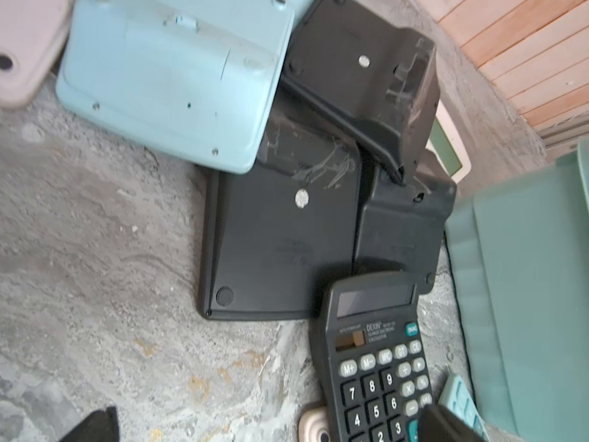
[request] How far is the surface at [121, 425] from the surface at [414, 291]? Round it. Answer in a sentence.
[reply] A straight line from the surface at [121, 425] to the surface at [414, 291] would be 24 cm long.
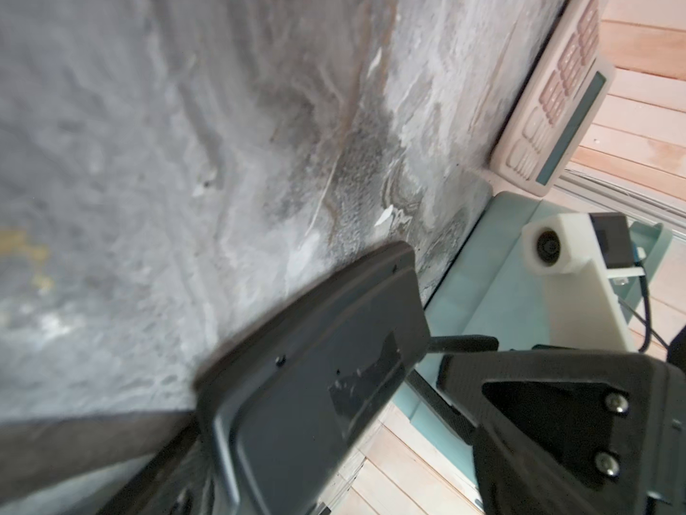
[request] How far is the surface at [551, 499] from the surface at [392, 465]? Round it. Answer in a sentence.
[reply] A straight line from the surface at [551, 499] to the surface at [392, 465] would be 75 cm long.
